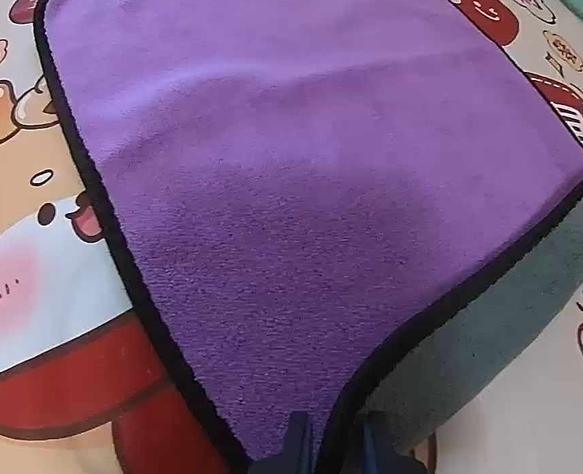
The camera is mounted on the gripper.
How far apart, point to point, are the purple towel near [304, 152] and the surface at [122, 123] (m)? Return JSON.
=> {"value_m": 0.083}
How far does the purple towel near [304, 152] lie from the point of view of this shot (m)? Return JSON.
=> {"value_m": 0.182}
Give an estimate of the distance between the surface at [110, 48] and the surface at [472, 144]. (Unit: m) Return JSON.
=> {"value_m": 0.200}
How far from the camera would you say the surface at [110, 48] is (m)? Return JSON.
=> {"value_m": 0.194}
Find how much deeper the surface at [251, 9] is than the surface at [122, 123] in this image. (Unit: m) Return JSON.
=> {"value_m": 0.052}
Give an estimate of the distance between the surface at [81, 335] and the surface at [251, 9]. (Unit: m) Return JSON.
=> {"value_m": 0.200}
